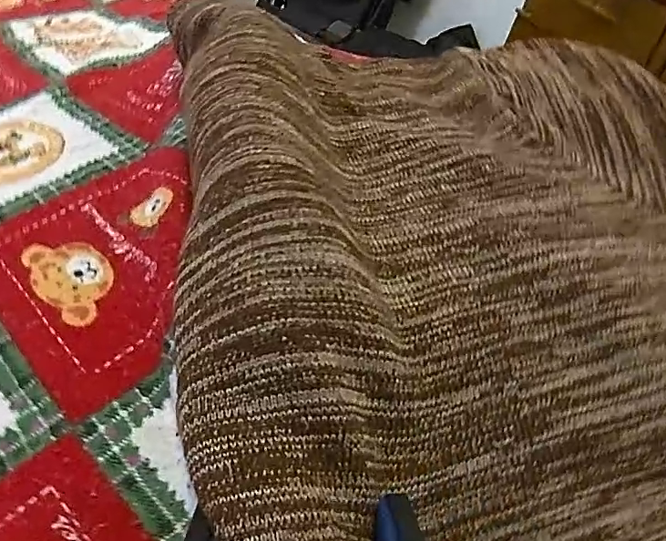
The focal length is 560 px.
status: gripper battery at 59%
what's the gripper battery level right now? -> the gripper battery is at 59%.
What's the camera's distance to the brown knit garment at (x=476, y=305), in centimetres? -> 14.6
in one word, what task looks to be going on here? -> folding
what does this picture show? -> a brown striped knit garment is spread over a red, green and white blanket with teddy bears on it, with gripper tips at the bottom edge.
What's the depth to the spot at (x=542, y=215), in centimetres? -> 16.8
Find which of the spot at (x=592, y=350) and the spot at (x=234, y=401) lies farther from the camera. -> spot at (x=592, y=350)
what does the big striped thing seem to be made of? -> knitted yarn
